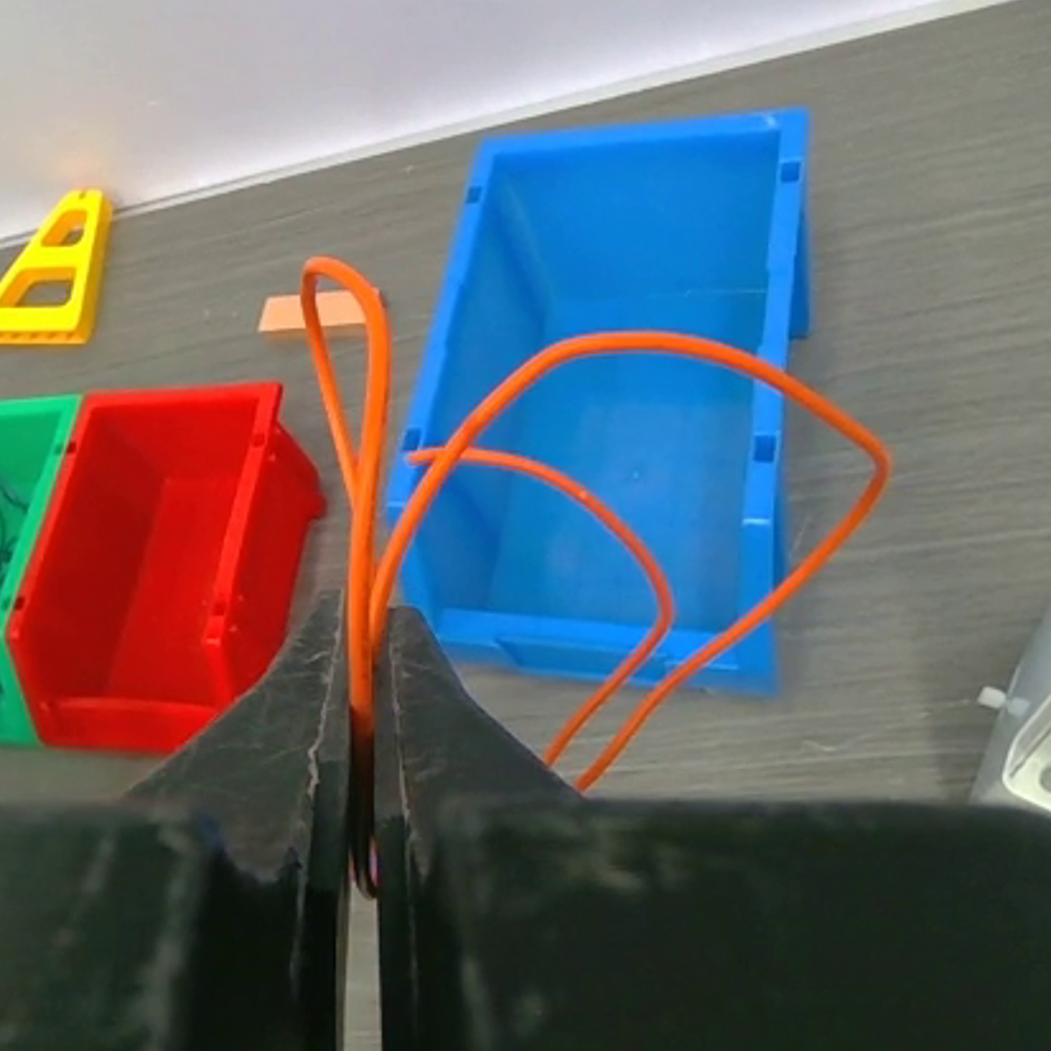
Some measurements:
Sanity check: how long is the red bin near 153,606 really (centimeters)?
around 18.8 cm
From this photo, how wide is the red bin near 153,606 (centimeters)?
around 13.1 cm
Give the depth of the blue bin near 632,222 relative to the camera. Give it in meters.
around 0.542 m
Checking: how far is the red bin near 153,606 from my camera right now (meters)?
around 0.606 m
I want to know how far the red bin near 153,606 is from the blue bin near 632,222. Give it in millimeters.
around 323 mm
